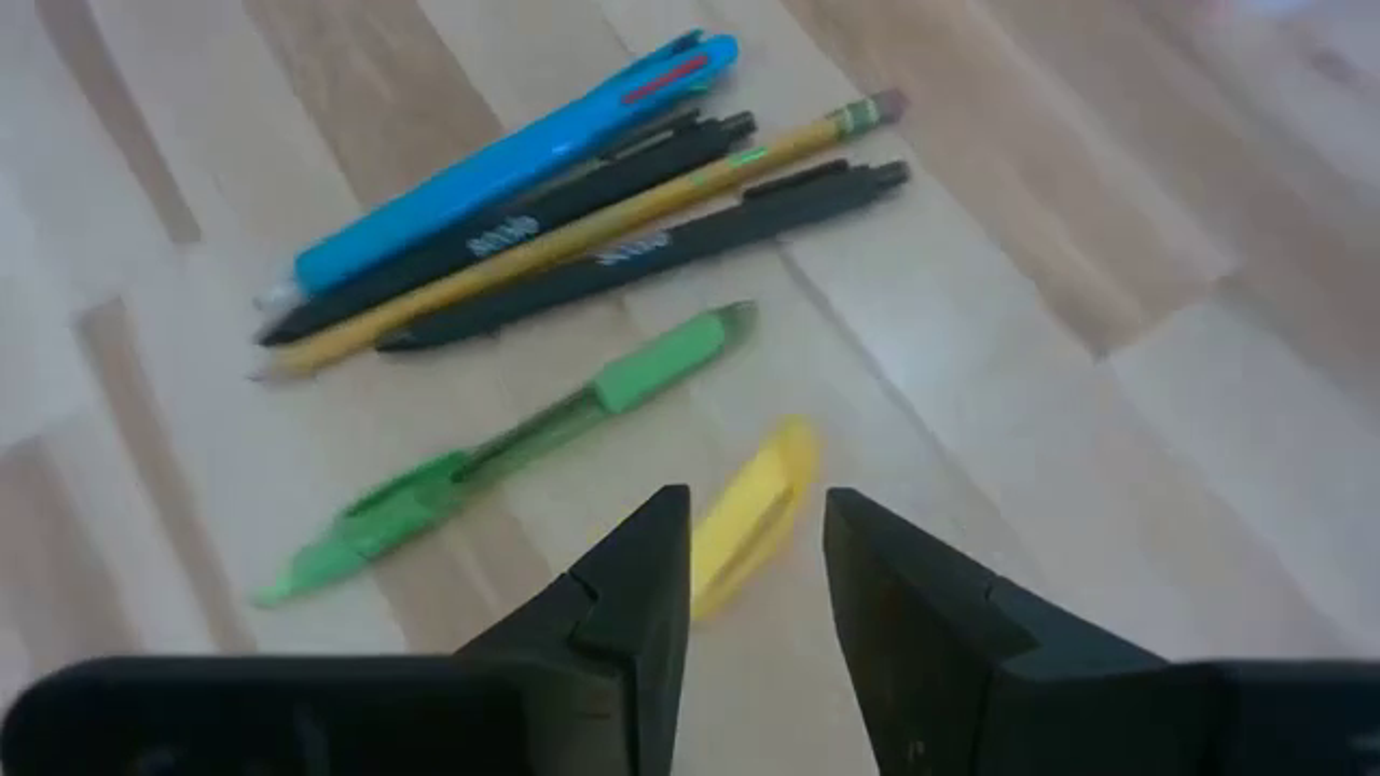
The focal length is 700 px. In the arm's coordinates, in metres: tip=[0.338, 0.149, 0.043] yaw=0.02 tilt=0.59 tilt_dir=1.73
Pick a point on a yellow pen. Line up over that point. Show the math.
Yellow pen: pixel (742, 518)
Where the gripper would land: (759, 527)
Error right in the image ≈ -0.003 m
Error up in the image ≈ 0.002 m
Image right, in the arm's axes = (cos(yaw), sin(yaw)) = (cos(0.02), sin(0.02)) = (1.000, 0.020)
Image up, in the arm's axes = (-sin(yaw), cos(yaw)) = (-0.020, 1.000)
Move = error right · image right + error up · image up = -0.003 · (1.000, 0.020) + 0.002 · (-0.020, 1.000) = (-0.003, 0.002) m
Target = tip + move = (0.338, 0.149) + (-0.003, 0.002) = (0.335, 0.151) m
Length of the move = √((-0.003)² + 0.002²) = 0.004 m
Lined up to begin with (within 0.02 m)? 0.004 < 0.02, so yes
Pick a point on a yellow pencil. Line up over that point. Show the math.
Yellow pencil: pixel (583, 227)
Where the gripper would land: (759, 527)
Error right in the image ≈ -0.044 m
Error up in the image ≈ 0.079 m
Image right, in the arm's axes = (cos(yaw), sin(yaw)) = (cos(0.02), sin(0.02)) = (1.000, 0.020)
Image up, in the arm's axes = (-sin(yaw), cos(yaw)) = (-0.020, 1.000)
Move = error right · image right + error up · image up = -0.044 · (1.000, 0.020) + 0.079 · (-0.020, 1.000) = (-0.046, 0.078) m
Target = tip + move = (0.338, 0.149) + (-0.046, 0.078) = (0.292, 0.227) m
Length of the move = √((-0.046)² + 0.078²) = 0.091 m
Lined up to begin with (within 0.02 m)? 0.091 ≥ 0.02, so no
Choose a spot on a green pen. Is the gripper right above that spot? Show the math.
Green pen: pixel (507, 451)
Where the gripper would land: (759, 527)
Error right in the image ≈ -0.061 m
Error up in the image ≈ 0.019 m
Image right, in the arm's axes = (cos(yaw), sin(yaw)) = (cos(0.02), sin(0.02)) = (1.000, 0.020)
Image up, in the arm's axes = (-sin(yaw), cos(yaw)) = (-0.020, 1.000)
Move = error right · image right + error up · image up = -0.061 · (1.000, 0.020) + 0.019 · (-0.020, 1.000) = (-0.061, 0.018) m
Target = tip + move = (0.338, 0.149) + (-0.061, 0.018) = (0.277, 0.167) m
Length of the move = √((-0.061)² + 0.018²) = 0.064 m
Lined up (within 0.02 m)? 0.064 ≥ 0.02, so no
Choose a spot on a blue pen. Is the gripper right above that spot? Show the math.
Blue pen: pixel (507, 160)
Where the gripper would land: (759, 527)
Error right in the image ≈ -0.065 m
Error up in the image ≈ 0.097 m
Image right, in the arm's axes = (cos(yaw), sin(yaw)) = (cos(0.02), sin(0.02)) = (1.000, 0.020)
Image up, in the arm's axes = (-sin(yaw), cos(yaw)) = (-0.020, 1.000)
Move = error right · image right + error up · image up = -0.065 · (1.000, 0.020) + 0.097 · (-0.020, 1.000) = (-0.067, 0.096) m
Target = tip + move = (0.338, 0.149) + (-0.067, 0.096) = (0.271, 0.245) m
Length of the move = √((-0.067)² + 0.096²) = 0.117 m
Lined up (within 0.02 m)? 0.117 ≥ 0.02, so no
